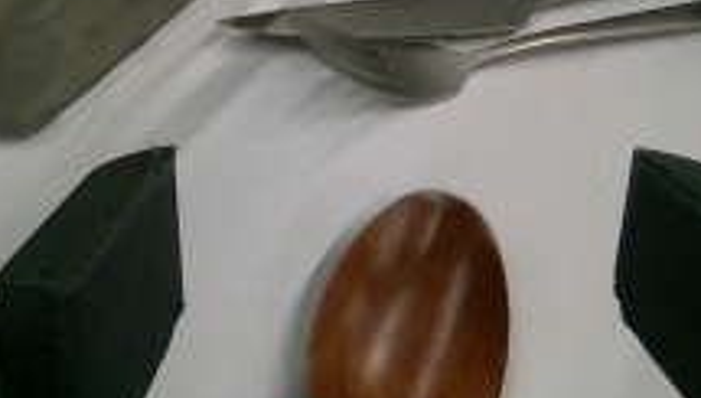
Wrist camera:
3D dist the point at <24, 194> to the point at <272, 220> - 0.059 meters.
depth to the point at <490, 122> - 0.203 meters.
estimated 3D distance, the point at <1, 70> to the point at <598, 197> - 0.154 meters.
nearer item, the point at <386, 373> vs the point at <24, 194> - The point at <386, 373>.
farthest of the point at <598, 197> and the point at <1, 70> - The point at <598, 197>.
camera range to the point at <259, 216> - 0.174 meters.
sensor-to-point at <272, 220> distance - 0.174 meters.
